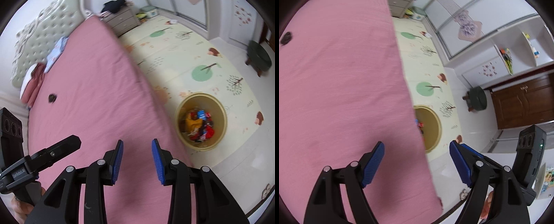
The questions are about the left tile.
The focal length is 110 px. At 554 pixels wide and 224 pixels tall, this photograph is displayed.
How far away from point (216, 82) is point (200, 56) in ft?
0.986

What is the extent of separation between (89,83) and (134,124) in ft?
0.962

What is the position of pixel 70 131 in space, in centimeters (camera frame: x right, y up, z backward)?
(-30.3, -7.1, -41.1)

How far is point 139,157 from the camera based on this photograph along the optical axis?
0.268 m

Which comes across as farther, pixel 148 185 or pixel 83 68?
pixel 83 68

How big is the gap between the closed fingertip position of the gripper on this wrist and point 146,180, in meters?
0.177

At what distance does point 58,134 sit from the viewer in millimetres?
461

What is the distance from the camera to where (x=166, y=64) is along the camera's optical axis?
2.792 ft

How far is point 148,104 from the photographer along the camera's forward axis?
30.5 cm

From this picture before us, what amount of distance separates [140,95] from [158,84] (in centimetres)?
58.4

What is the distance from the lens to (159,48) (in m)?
0.917

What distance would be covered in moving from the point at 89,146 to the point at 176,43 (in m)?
1.163

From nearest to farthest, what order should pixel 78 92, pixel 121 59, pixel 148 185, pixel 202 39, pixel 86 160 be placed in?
pixel 148 185 < pixel 86 160 < pixel 121 59 < pixel 78 92 < pixel 202 39

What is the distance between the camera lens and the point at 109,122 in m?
0.330

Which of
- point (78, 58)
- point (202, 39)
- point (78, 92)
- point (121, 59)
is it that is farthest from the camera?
point (202, 39)

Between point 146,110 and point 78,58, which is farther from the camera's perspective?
point 78,58

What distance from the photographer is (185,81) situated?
0.757 metres

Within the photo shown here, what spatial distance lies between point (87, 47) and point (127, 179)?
76.0cm

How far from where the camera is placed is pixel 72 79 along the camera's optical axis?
1.657 ft

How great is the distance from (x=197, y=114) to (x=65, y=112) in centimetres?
79.3

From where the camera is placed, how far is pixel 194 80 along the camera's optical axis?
73.0 centimetres

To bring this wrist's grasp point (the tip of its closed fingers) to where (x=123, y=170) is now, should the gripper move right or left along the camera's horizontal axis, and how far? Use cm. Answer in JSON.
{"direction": "left", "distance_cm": 3.9}

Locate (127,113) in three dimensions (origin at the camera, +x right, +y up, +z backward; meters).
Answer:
(-0.026, 0.007, -0.312)

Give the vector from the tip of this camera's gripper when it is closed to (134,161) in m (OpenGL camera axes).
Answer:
(-0.005, -0.087, -0.140)

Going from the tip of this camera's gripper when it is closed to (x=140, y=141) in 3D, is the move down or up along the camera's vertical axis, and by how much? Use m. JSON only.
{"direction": "down", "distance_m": 0.031}

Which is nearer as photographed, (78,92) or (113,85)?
(113,85)

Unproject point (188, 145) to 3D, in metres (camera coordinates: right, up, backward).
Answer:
(0.247, -0.138, -0.444)
